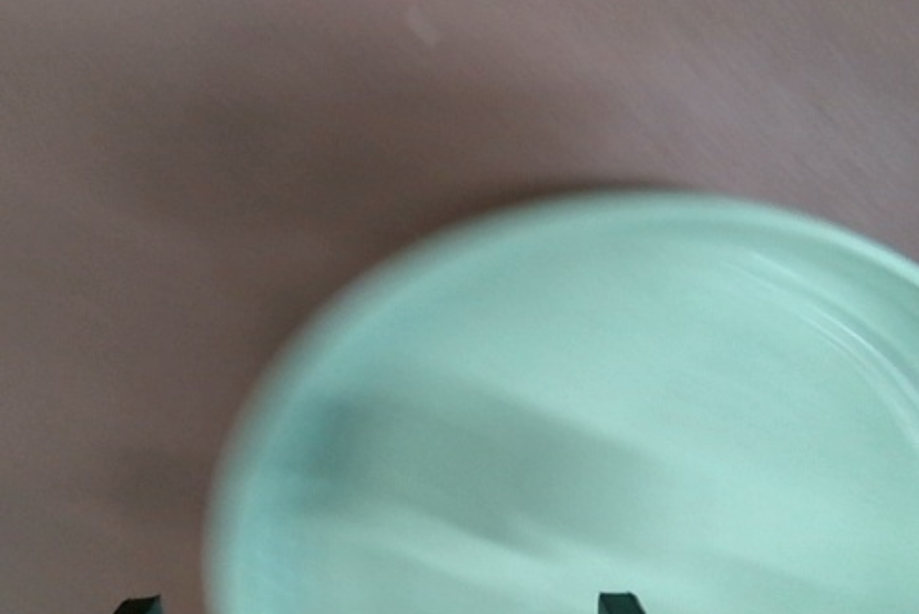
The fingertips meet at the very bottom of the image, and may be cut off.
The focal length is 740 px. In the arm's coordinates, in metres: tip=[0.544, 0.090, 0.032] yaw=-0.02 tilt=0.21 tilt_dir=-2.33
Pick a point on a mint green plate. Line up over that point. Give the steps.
Mint green plate: pixel (714, 407)
Where the gripper would land: (402, 539)
Error right in the picture ≈ 0.074 m
Error up in the picture ≈ 0.039 m
Picture right, in the arm's axes = (cos(yaw), sin(yaw)) = (cos(-0.02), sin(-0.02)) = (1.000, -0.020)
Picture up, in the arm's axes = (-sin(yaw), cos(yaw)) = (0.020, 1.000)
Move = error right × picture right + error up × picture up = 0.074 × (1.000, -0.020) + 0.039 × (0.020, 1.000) = (0.075, 0.038) m
Target = tip + move = (0.544, 0.090) + (0.075, 0.038) = (0.619, 0.128) m
Distance to move = √(0.075² + 0.038²) = 0.084 m
Lined up before the move (within 0.02 m)? 0.084 ≥ 0.02, so no
